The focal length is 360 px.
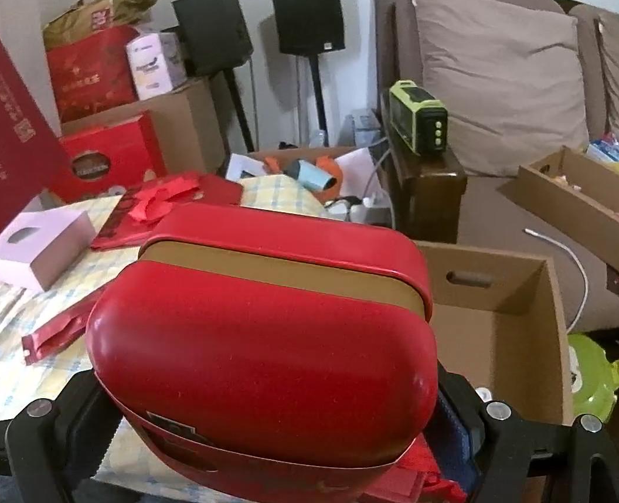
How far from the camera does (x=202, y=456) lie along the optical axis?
0.09 meters

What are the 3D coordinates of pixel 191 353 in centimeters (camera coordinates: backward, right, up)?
(-6.5, -2.2, -2.0)

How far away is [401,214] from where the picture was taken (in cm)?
57.3

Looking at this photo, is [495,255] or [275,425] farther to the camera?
[495,255]

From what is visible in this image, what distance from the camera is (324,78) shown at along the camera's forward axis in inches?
42.63

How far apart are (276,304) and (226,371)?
0.054 ft

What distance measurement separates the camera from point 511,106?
0.74 meters

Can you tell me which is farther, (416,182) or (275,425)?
(416,182)

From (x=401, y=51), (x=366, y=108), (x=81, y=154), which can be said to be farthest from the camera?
(x=366, y=108)

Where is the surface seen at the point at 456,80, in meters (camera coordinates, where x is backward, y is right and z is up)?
(-0.745, 0.362, 0.401)

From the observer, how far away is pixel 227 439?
0.07m

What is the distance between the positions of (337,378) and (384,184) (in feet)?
2.46

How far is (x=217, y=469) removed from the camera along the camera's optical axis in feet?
0.30

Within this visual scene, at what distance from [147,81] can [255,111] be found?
1.481 ft

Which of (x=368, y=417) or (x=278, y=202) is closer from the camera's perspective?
(x=368, y=417)

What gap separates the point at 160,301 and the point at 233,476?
64mm

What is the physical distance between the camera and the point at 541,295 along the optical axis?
0.41 m

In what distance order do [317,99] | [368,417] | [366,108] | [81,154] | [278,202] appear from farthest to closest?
[366,108]
[317,99]
[81,154]
[278,202]
[368,417]

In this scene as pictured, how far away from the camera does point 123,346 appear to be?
0.215 ft

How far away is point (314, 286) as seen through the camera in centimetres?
7.5

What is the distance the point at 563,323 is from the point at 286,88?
104.7cm

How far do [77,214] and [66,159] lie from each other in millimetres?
174

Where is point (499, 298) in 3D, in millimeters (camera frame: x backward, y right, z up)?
(-481, 283, -71)
